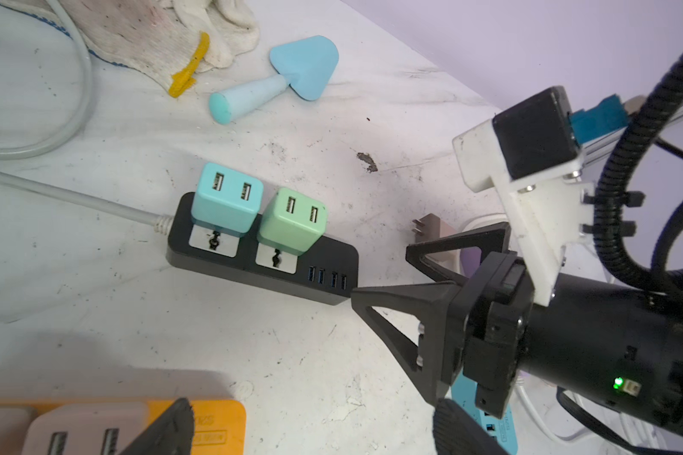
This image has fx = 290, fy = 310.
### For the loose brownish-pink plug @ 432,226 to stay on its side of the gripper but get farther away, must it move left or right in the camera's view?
Right.

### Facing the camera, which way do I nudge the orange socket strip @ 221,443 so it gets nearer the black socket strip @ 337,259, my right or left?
Left.

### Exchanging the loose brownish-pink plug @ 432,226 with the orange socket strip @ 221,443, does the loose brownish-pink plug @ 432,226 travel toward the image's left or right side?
Left.

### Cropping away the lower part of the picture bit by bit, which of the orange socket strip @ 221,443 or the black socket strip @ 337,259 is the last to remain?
The black socket strip.

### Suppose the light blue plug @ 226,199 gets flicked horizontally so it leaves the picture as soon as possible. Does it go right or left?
Left.

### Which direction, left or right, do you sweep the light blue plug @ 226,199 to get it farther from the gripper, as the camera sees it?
Left.

